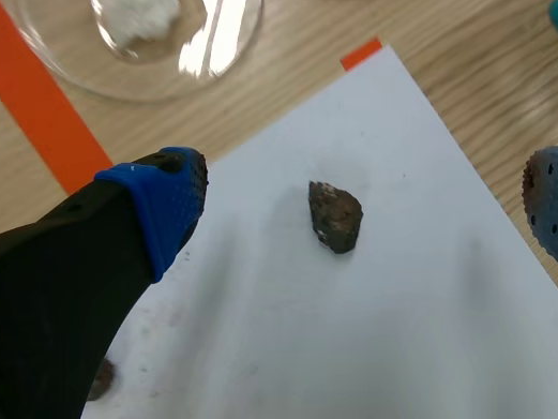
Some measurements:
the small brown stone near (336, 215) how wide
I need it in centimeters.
about 1.8 cm
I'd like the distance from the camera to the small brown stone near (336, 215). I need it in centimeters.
about 14.9 cm
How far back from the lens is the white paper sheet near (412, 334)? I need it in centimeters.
about 16.9 cm
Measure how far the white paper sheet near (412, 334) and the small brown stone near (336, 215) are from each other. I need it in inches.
about 2.5 in
